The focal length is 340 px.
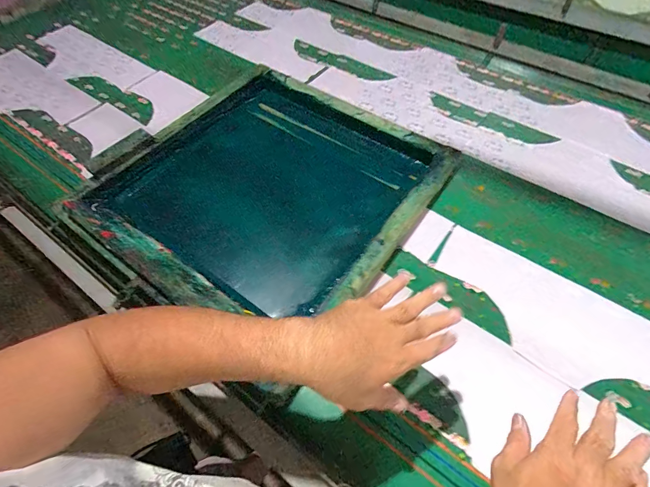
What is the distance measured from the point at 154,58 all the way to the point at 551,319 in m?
1.302

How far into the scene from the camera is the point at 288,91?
37.70 inches

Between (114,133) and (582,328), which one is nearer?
(582,328)

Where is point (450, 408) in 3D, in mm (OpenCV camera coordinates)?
(198, 260, 539)

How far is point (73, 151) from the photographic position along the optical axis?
0.854m

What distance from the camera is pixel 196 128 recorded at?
2.750 ft

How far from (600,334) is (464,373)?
24.7cm

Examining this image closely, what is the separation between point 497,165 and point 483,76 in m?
0.368

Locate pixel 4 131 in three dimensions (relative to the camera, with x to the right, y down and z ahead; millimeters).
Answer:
(-846, -296, 906)

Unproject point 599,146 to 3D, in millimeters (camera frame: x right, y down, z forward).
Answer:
(676, -239, 846)

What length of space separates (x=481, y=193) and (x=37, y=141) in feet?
3.510

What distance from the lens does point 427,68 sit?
3.457 feet

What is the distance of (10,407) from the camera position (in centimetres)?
26.3

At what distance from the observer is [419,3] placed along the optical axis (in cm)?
130.9

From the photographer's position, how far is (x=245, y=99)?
3.056 ft

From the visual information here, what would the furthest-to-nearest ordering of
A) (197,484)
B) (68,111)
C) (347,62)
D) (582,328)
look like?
1. (347,62)
2. (68,111)
3. (582,328)
4. (197,484)

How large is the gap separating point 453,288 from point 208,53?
39.85 inches

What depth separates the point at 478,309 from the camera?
2.058 feet

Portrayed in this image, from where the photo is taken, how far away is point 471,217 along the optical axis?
74.0 cm

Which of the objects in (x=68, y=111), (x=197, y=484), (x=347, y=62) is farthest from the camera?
(x=347, y=62)

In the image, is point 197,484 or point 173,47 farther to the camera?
point 173,47

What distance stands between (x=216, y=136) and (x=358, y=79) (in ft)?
1.582

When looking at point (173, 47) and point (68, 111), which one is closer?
point (68, 111)
